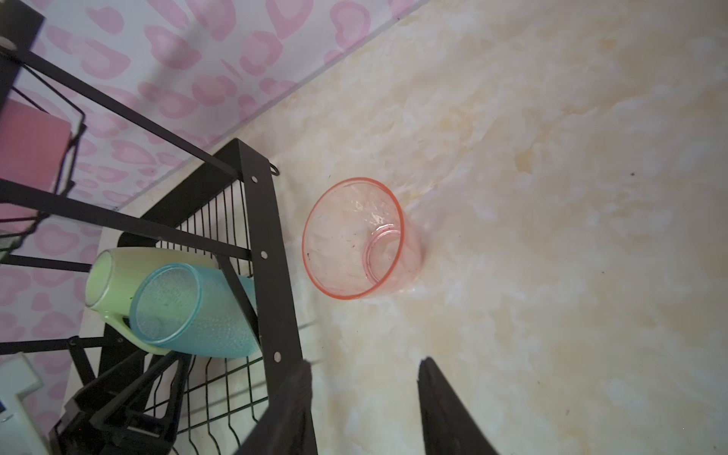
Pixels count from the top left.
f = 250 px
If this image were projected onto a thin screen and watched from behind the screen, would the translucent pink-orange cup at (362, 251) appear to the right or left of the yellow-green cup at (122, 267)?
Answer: left
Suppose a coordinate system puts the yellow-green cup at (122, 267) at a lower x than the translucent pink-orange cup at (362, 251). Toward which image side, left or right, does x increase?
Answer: right
